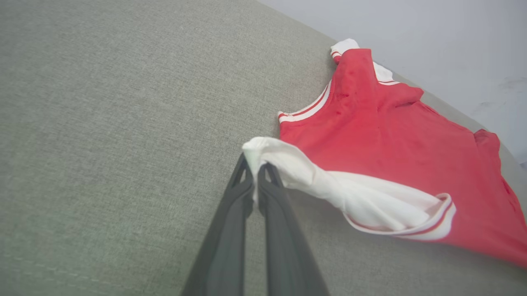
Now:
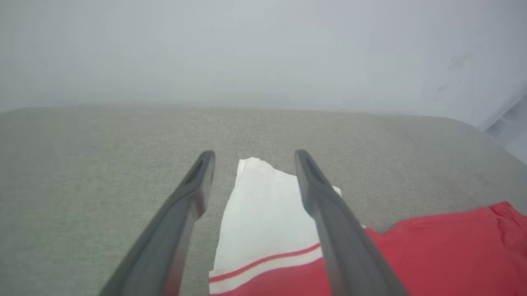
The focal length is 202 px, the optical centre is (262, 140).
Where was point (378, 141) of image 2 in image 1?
[429, 93]
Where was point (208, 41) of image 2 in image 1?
out of view
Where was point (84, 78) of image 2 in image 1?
out of view
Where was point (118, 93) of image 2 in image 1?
out of view
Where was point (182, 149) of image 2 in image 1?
[290, 26]
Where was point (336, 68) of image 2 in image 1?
[413, 39]
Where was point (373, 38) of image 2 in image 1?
[456, 23]
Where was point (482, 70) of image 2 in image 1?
out of view
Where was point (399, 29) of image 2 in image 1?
[482, 24]
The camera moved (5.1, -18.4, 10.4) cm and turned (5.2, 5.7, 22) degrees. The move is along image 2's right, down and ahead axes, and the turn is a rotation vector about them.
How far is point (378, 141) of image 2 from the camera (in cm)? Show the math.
Same point in image 1: (429, 93)
Lens distortion: too large to triangulate
Depth: about 36.7 cm
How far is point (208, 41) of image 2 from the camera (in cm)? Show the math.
Same point in image 1: out of view, so can't triangulate
Depth: about 42.8 cm
